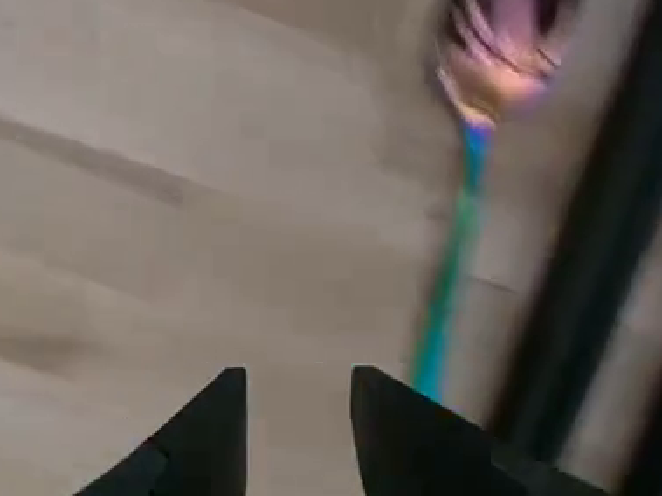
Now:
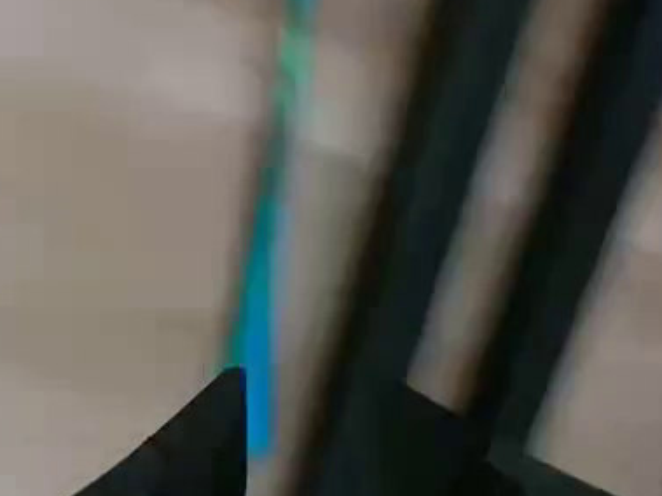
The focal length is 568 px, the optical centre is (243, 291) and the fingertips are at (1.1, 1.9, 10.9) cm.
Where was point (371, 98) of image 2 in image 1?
[527, 246]
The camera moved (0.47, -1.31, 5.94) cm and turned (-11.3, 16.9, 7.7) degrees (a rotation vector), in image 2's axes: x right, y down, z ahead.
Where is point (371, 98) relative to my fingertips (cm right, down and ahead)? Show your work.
In image 1: (527, 246)
Lens distortion: too large to triangulate
Depth ~ 14.9 cm
Right of the camera = (x - centre x) * depth / focal length = (371 - 243) * 14.9 / 568 = 3.4 cm
Down from the camera = (y - centre y) * depth / focal length = (98 - 291) * 14.9 / 568 = -5.1 cm
From the fingertips = (right, down, depth) - fingertips = (3.4, -5.1, 14.9) - (1.1, 1.9, 10.9) = (2.3, -7.0, 4.0) cm
Would the fingertips close on that exact spot? no
